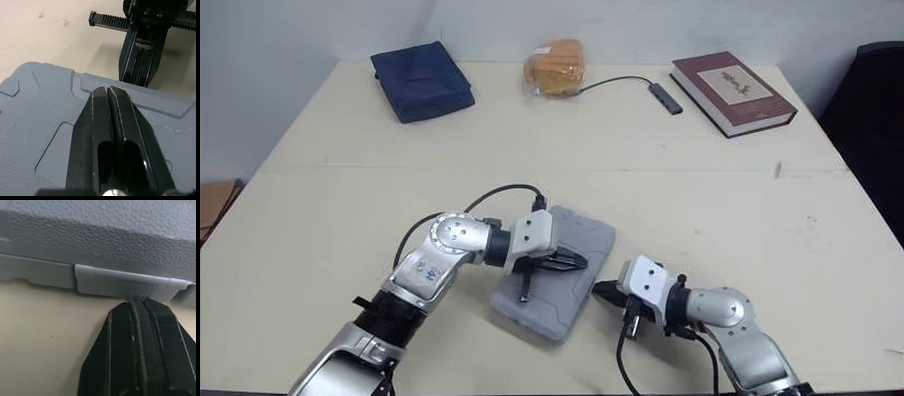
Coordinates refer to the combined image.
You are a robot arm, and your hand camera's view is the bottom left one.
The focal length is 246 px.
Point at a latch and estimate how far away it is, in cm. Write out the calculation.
Location: (130, 281)
Edge pixels: (75, 278), (176, 292)
Apparent size = sqrt((176 - 75)^2 + (292 - 278)^2) = 102 px
Actual size: about 3.5 cm
Depth = focal length * actual size / apparent size = 246 * 3.5 / 102 = 8.4 cm
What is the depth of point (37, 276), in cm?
8.7
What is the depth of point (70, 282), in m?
0.088
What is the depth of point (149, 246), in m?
0.071
